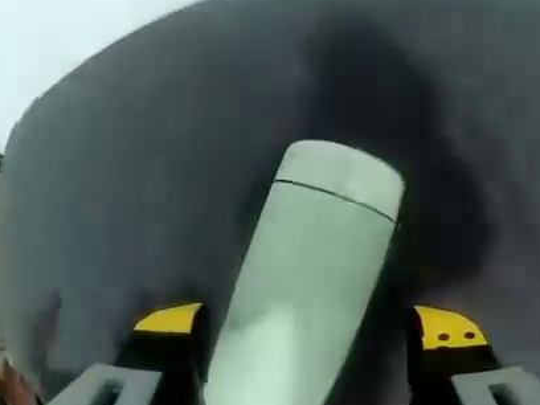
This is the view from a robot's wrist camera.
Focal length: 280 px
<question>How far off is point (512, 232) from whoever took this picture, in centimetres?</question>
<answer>approx. 11.5cm</answer>
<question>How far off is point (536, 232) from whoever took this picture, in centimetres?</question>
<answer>approx. 10.8cm</answer>
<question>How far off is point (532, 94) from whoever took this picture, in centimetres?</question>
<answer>approx. 11.8cm</answer>
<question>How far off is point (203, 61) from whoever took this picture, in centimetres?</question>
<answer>approx. 21.4cm</answer>
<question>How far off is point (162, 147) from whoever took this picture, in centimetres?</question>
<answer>approx. 20.8cm</answer>
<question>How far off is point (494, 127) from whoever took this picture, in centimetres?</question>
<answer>approx. 12.8cm</answer>
